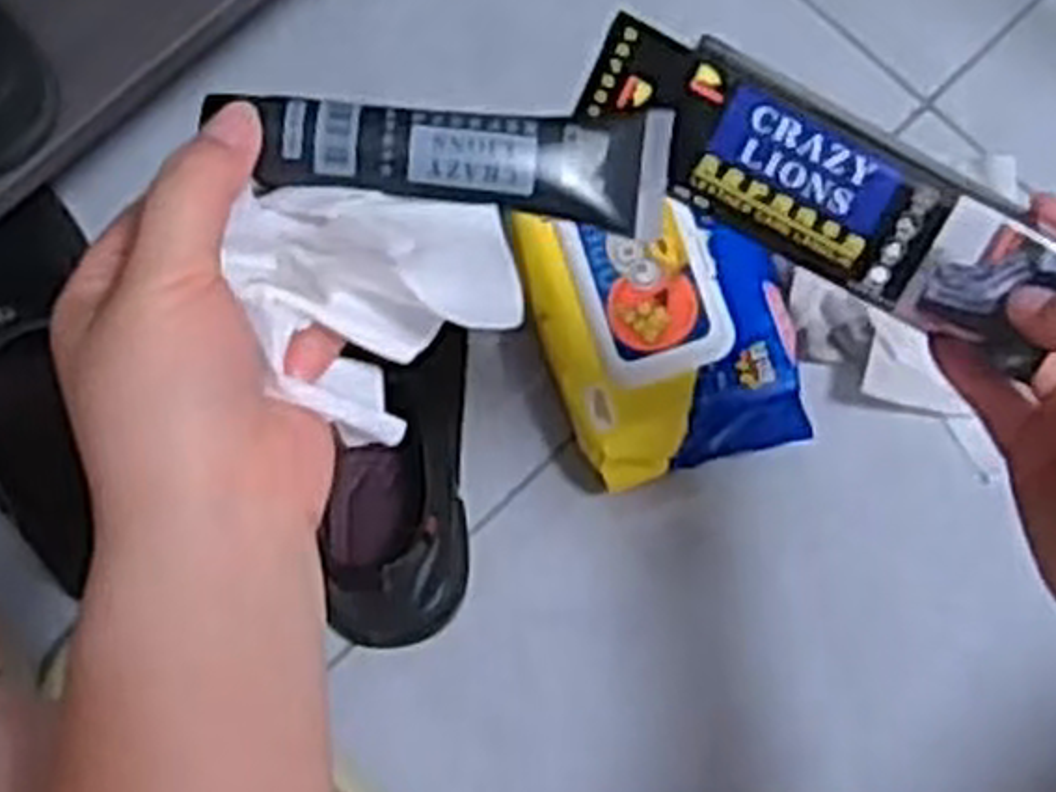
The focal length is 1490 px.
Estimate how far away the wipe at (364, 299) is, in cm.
41.9
